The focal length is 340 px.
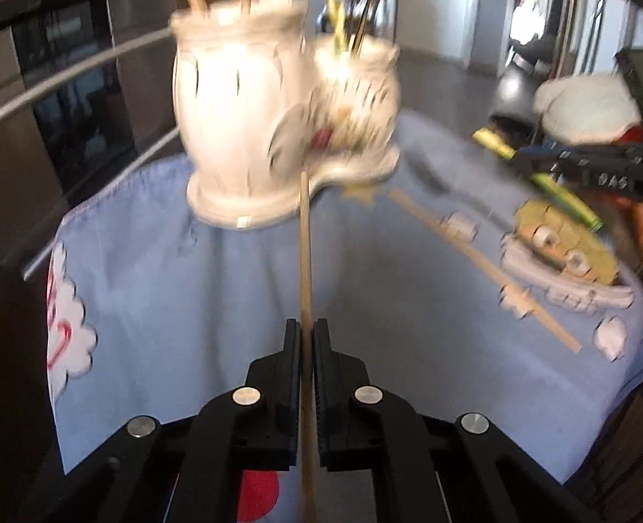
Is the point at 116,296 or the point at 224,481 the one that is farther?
the point at 116,296

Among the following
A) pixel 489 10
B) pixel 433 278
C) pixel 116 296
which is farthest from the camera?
pixel 489 10

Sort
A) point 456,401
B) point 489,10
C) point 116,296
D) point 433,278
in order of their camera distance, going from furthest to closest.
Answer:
point 489,10 > point 433,278 > point 116,296 > point 456,401

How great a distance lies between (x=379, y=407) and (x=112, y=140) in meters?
0.614

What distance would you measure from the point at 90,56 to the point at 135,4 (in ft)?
0.467

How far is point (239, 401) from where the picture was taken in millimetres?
75

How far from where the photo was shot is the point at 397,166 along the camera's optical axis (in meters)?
0.311

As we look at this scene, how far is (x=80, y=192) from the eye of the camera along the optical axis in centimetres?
44.4

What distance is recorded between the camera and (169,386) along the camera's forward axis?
150mm

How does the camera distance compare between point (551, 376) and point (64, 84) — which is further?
point (64, 84)

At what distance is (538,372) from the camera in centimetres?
16.3

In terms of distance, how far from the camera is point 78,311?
16.9 centimetres

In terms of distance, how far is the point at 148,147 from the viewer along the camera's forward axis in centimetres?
58.8

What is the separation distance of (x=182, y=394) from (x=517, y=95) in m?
3.327

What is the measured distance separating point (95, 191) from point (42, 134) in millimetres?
159

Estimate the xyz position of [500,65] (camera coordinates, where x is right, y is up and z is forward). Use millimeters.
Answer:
(1947, 2050, 2775)

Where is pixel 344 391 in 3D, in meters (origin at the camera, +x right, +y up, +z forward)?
(0.006, -0.034, 0.084)

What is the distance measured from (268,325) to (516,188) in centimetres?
27.8

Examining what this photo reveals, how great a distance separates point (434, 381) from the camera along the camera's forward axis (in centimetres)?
16.3

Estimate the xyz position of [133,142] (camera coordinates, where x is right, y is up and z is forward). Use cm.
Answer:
(-35.7, 22.6, 54.2)

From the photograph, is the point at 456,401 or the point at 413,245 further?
the point at 413,245

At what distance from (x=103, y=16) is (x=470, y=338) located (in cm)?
64.7

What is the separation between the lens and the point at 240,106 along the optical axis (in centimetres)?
16.4
